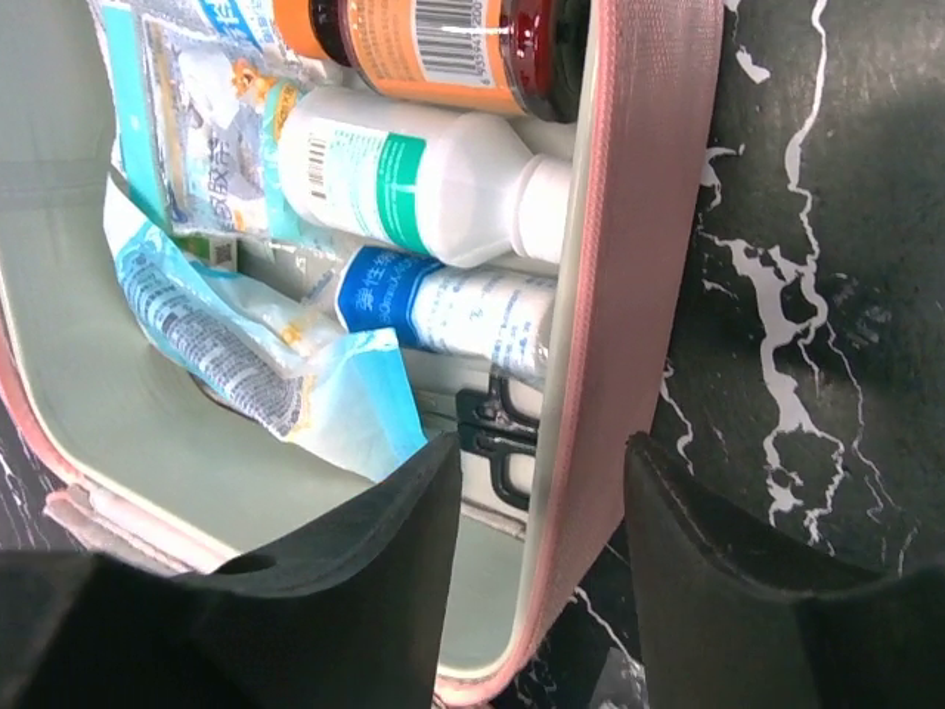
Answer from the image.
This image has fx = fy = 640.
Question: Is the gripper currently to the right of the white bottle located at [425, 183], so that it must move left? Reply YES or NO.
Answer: YES.

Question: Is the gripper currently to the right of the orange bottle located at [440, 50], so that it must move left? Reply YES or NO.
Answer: YES.

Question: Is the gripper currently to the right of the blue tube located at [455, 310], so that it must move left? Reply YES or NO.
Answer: YES.

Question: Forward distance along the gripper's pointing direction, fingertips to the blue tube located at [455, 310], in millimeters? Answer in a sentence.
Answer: Depth-wise, along the approach, the blue tube located at [455, 310] lies in front of the fingers by 60 millimeters.

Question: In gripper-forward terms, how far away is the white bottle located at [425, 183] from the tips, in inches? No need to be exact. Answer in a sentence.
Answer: The white bottle located at [425, 183] lies ahead of the gripper tips, along the gripper axis, by 3 inches.

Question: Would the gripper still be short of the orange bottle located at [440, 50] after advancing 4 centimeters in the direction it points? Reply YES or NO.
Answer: YES.

